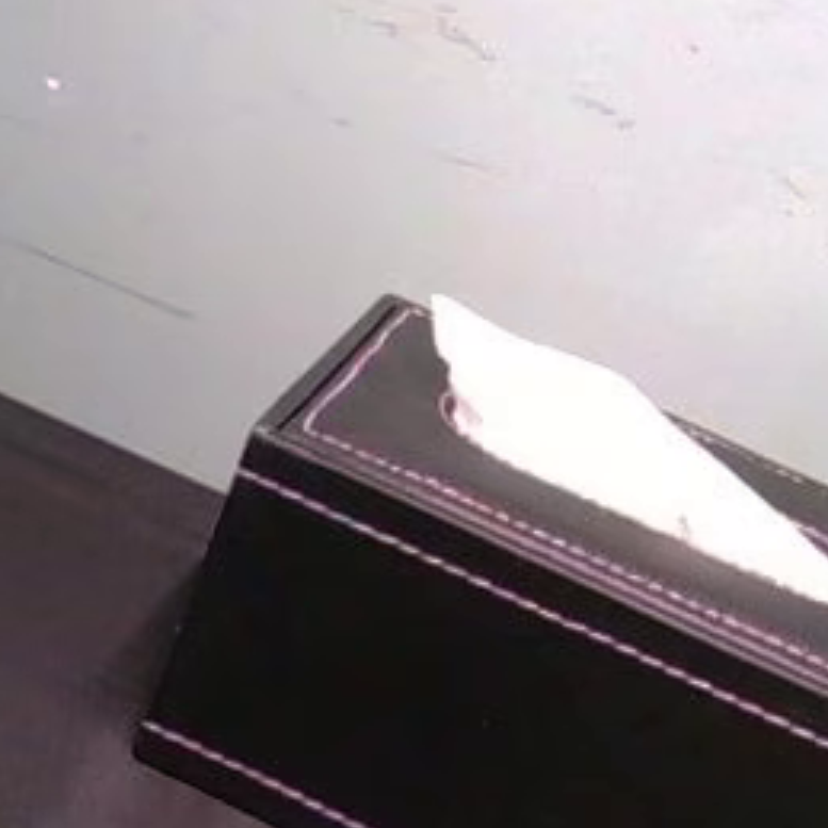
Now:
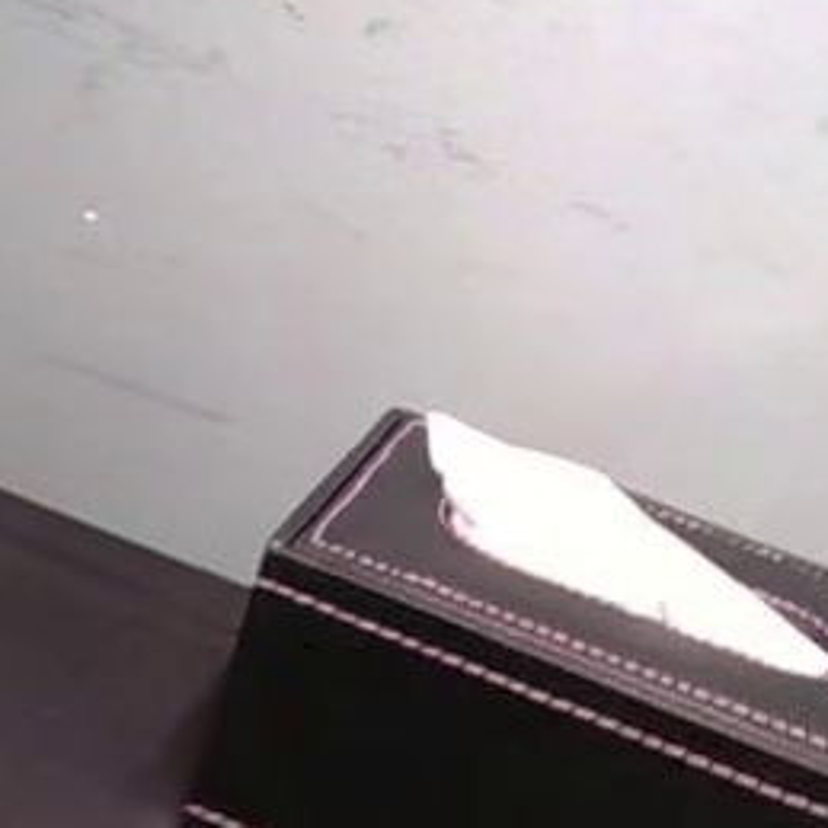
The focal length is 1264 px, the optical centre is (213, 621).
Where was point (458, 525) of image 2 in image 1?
[462, 422]
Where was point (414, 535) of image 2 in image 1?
[413, 430]
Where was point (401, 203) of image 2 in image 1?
[390, 86]
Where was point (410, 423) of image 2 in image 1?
[405, 312]
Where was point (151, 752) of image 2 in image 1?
[105, 662]
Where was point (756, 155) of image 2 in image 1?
[773, 53]
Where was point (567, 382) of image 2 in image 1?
[553, 291]
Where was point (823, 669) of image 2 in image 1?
out of view
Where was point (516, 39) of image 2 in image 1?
out of view
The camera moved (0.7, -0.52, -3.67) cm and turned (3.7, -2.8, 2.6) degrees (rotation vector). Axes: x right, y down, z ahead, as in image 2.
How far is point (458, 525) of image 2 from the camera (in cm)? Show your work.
In image 1: (462, 422)
Lens distortion: small
Without the rotation = (462, 422) rotated by (-3.7, 2.8, -2.6) degrees = (517, 491)
Shift in x = 517 - 458 = 59 px
Pixels from centre = 517 - 213 = 304 px
Depth = (focal length · move right - pixels from centre · move ahead) / shift = (1264 · 0.7 - 304 · (-3.67)) / 59 = (884.8 - (-1115.68)) / 59 = 2000.48 / 59 = 33.9 cm
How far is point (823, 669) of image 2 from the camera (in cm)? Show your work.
In image 1: out of view, so can't triangulate
Estimated depth ≈ 31.5 cm
